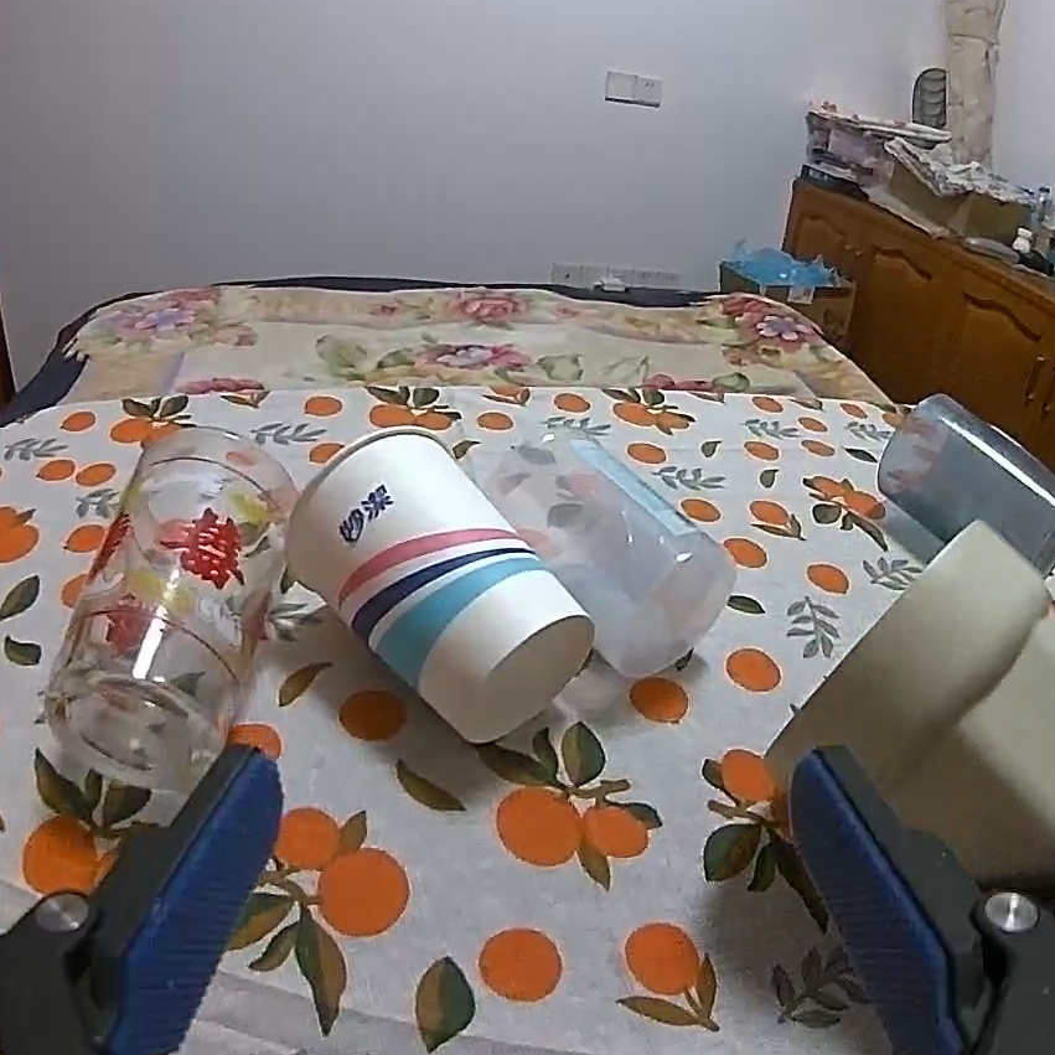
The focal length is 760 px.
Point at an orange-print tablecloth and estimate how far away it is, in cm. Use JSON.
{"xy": [423, 919], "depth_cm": 17.9}
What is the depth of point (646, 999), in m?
0.167
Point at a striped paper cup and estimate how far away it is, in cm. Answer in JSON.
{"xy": [441, 584], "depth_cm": 20.9}
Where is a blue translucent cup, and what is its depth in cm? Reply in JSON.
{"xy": [981, 497], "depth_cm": 32.2}
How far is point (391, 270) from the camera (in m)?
2.076
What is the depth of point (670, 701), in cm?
25.5
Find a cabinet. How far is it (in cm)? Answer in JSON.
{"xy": [1043, 361], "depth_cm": 135.5}
